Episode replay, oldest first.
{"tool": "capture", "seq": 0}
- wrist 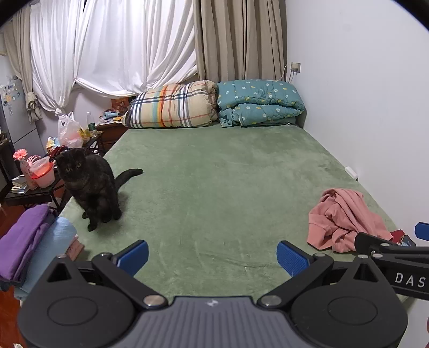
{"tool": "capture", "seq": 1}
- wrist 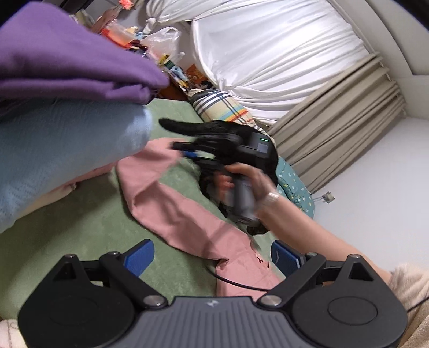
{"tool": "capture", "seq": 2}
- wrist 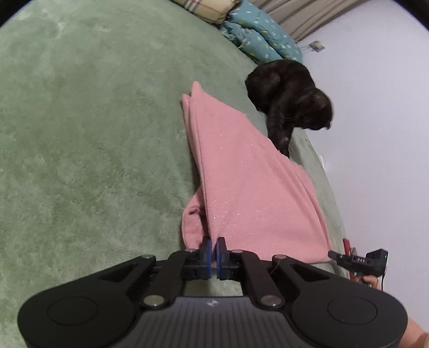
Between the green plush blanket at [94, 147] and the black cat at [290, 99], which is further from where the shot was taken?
The black cat is deeper.
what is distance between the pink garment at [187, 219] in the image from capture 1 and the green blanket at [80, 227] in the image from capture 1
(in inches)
Best guess: 10.1 in.
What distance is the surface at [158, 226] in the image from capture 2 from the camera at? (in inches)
The depth is 7.9 in.
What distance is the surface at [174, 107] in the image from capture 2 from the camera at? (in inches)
Around 11.8 in.
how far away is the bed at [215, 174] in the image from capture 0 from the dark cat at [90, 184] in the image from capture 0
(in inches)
I'd say 20.4 in.
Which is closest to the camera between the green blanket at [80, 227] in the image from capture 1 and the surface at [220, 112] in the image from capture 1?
It's the green blanket at [80, 227] in the image from capture 1.
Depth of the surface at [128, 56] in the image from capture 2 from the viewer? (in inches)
That's 10.6 in.
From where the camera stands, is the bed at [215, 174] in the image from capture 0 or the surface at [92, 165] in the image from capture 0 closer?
Closer: the surface at [92, 165] in the image from capture 0
